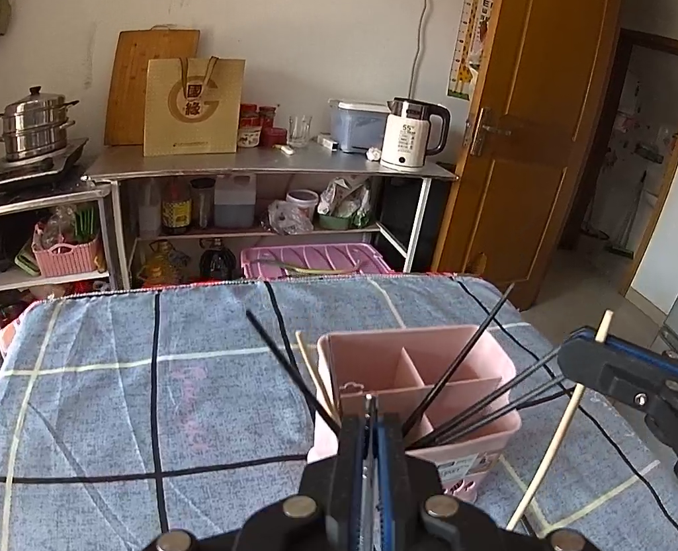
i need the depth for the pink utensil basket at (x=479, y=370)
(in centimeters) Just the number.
32.7
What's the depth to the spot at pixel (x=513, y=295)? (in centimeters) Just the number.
192.6
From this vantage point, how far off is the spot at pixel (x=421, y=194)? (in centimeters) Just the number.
138.0
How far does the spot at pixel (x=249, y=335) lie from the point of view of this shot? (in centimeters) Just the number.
49.3
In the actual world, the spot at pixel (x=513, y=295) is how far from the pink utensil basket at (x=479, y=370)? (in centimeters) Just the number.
177.0
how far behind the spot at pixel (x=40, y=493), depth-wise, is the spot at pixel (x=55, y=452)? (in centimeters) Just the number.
4.1
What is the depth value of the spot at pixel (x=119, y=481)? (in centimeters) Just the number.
29.4
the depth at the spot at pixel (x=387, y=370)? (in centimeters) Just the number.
33.0
